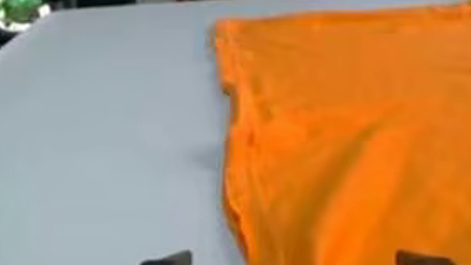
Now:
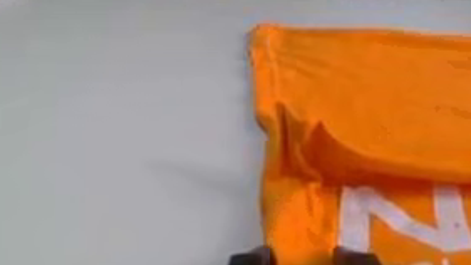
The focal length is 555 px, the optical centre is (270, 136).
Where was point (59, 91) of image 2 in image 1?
[100, 92]
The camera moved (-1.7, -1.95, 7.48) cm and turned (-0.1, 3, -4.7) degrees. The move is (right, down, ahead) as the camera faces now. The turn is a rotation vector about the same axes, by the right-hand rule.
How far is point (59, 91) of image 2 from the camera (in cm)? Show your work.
Match in image 1: (100, 92)
Lens distortion: small
Without the rotation = (100, 92) rotated by (0.1, -3, 4.7) degrees = (72, 75)
Shift in y = 75 - 91 = -16 px
Pixels from centre = 75 - 136 = -61 px
Depth = (focal length · move down - pixels from centre · move ahead) / shift = (555 · (-1.95) - (-61) · 7.48) / (-16) = (-1082.25 - (-456.28)) / (-16) = -625.97 / (-16) = 39.1 cm
